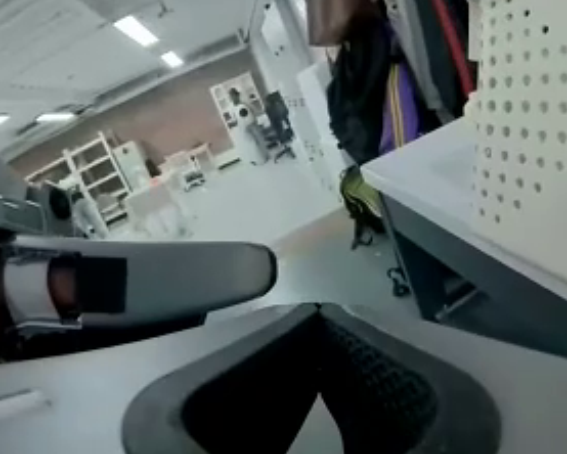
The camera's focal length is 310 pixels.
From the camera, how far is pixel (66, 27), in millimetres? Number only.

2563

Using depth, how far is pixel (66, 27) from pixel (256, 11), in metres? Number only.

2.644

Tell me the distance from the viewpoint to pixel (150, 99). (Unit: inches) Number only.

179.3

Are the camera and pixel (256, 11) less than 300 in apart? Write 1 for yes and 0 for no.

1

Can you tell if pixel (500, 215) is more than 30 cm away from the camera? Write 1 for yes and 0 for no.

0

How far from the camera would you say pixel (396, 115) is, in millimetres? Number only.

924

